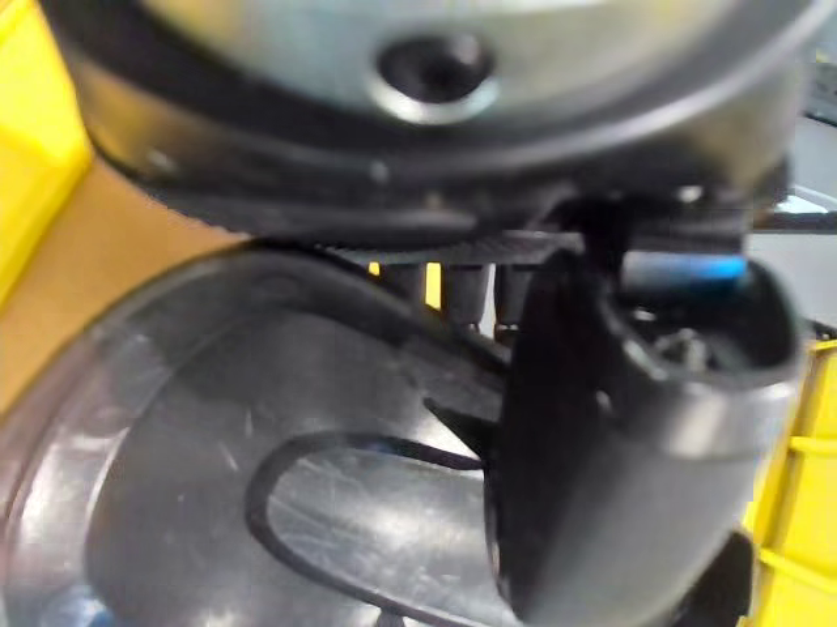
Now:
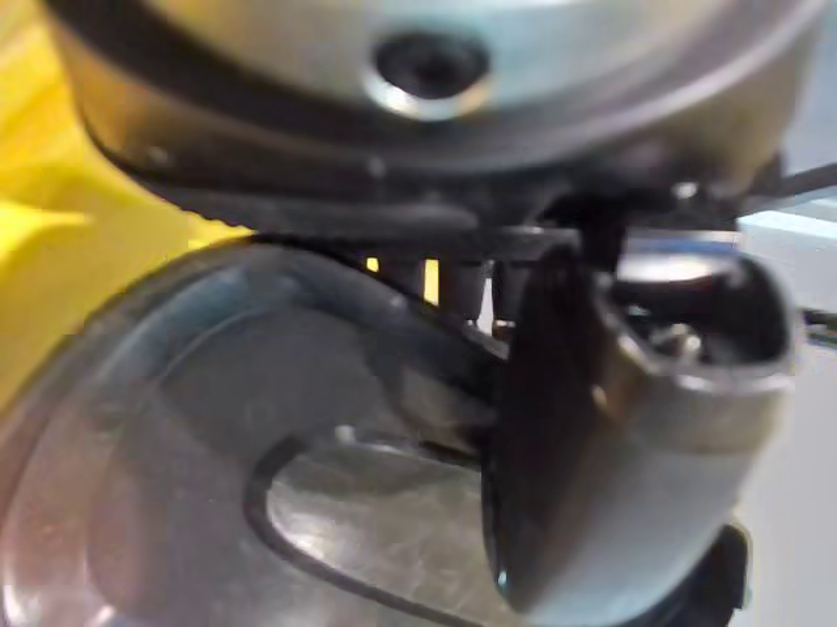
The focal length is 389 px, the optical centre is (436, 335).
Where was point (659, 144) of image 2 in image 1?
moved
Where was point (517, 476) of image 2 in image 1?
on the gripper
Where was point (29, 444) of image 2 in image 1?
on the gripper
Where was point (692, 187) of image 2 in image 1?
on the gripper
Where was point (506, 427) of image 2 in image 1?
on the gripper
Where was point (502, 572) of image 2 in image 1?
on the gripper
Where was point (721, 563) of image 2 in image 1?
on the gripper
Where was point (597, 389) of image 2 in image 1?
on the gripper
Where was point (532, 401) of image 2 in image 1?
on the gripper
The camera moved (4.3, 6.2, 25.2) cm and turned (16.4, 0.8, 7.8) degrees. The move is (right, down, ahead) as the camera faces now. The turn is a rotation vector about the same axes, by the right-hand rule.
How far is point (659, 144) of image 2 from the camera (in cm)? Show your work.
Match in image 1: it moved, so can't triangulate
Depth ≈ 4.4 cm
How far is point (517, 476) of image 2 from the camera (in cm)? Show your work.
Match in image 1: it moves with the camera, so can't triangulate
Depth ≈ 6.5 cm
